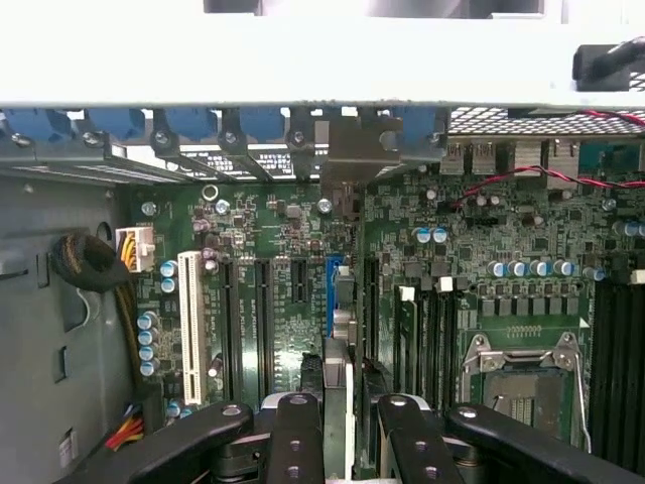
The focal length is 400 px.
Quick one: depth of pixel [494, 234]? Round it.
0.23 m
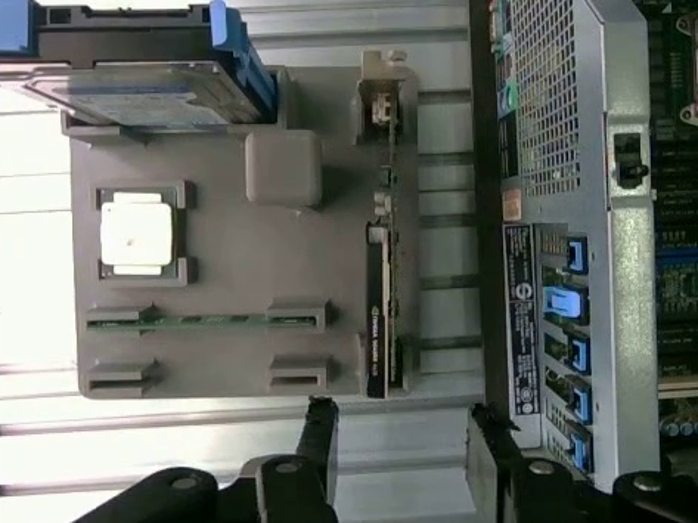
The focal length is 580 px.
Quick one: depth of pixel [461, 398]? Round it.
0.38 m
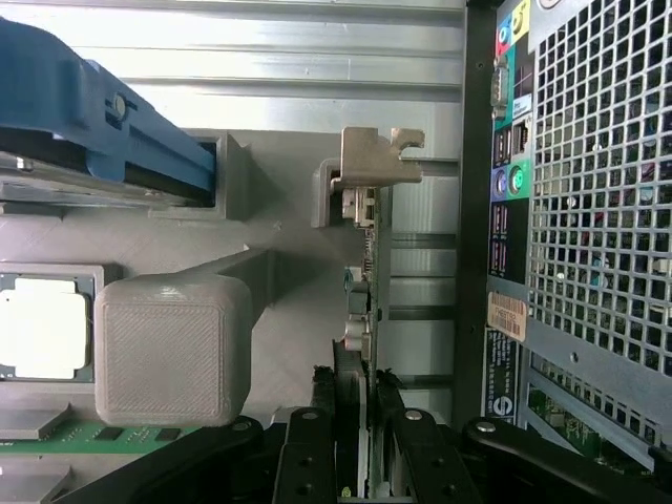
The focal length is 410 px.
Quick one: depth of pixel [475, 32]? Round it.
0.20 m
